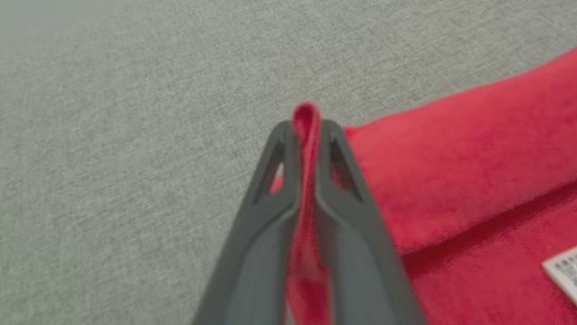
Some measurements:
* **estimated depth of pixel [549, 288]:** 123 mm
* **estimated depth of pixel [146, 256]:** 159 mm
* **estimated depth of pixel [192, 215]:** 164 mm
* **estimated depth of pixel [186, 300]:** 147 mm
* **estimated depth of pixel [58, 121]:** 215 mm
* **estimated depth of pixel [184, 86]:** 207 mm
